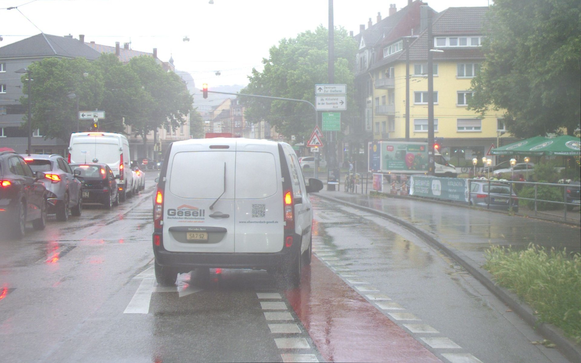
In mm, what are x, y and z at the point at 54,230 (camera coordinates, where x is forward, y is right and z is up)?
(22017, -4981, -1106)

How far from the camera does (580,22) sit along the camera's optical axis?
33613mm

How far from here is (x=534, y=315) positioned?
1007 centimetres

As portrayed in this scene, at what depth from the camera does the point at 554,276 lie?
10622 mm

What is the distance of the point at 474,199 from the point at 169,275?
2110 cm

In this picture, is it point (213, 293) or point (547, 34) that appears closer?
point (213, 293)

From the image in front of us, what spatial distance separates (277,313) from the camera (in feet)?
35.9

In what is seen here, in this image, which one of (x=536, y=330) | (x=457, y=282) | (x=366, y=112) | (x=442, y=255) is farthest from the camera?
(x=366, y=112)

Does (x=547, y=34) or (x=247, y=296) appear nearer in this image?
(x=247, y=296)

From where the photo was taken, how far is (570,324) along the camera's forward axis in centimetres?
898

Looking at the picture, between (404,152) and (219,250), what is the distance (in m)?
63.8

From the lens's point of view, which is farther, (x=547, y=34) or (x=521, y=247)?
(x=547, y=34)

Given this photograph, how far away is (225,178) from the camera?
11.6 metres

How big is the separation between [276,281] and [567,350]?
3.94 m

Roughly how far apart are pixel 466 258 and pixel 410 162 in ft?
194

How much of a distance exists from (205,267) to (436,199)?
2483cm

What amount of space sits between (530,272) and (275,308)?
9.01ft

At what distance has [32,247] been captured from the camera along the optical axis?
17.7 metres

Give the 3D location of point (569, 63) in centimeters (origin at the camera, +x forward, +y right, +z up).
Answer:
(3218, 870, 353)

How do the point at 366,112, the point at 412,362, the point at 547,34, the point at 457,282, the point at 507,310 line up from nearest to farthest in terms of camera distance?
the point at 412,362 < the point at 507,310 < the point at 457,282 < the point at 547,34 < the point at 366,112

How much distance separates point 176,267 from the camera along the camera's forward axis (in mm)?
11594

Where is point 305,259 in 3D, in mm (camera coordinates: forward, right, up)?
(11690, 186, -920)

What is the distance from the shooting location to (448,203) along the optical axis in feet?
112
